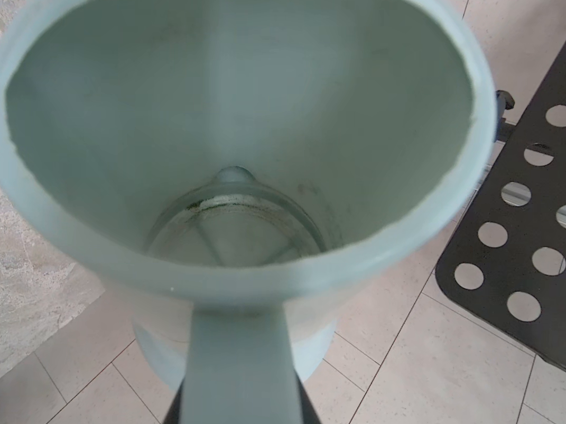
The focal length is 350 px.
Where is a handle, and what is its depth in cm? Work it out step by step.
Position in the image: (240, 415)
Edges: (183, 390), (298, 390)
Apparent size = 298 - 183 = 115 px
Actual size ≈ 1.8 cm
Distance = focal length × actual size / apparent size = 350 × 1.8 / 115 = 5.5 cm
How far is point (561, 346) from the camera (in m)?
0.281
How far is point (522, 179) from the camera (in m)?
0.339
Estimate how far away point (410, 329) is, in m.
0.451
